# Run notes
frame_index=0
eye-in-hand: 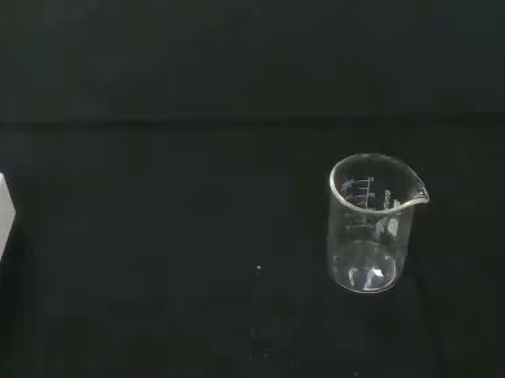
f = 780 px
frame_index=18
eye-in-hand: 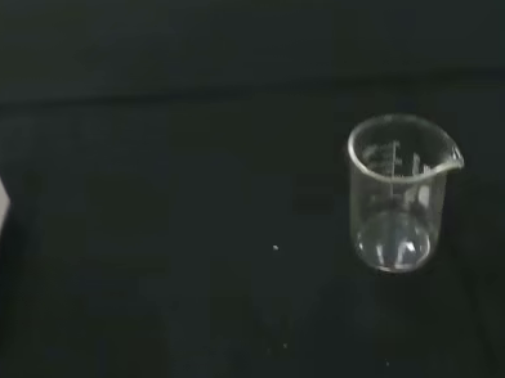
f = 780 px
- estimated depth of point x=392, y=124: 549mm.
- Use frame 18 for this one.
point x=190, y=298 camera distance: 571mm.
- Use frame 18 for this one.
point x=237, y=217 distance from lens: 626mm.
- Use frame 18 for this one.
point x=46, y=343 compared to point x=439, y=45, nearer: Point x=46, y=343.
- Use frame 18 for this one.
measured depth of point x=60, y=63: 790mm.
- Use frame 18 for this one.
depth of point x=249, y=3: 852mm.
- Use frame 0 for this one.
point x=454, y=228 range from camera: 700mm.
